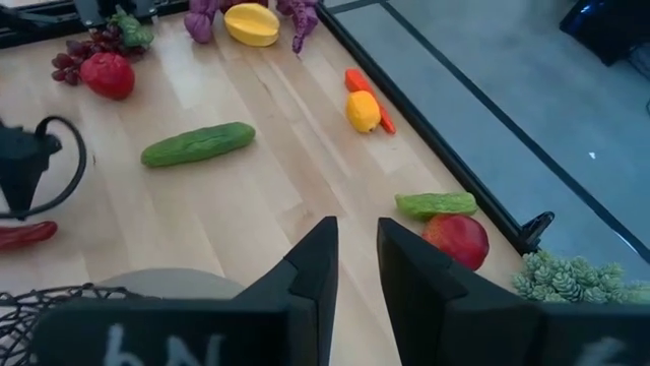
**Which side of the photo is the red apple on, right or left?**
right

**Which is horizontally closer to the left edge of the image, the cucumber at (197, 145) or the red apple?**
the cucumber

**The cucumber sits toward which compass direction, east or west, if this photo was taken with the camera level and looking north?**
west

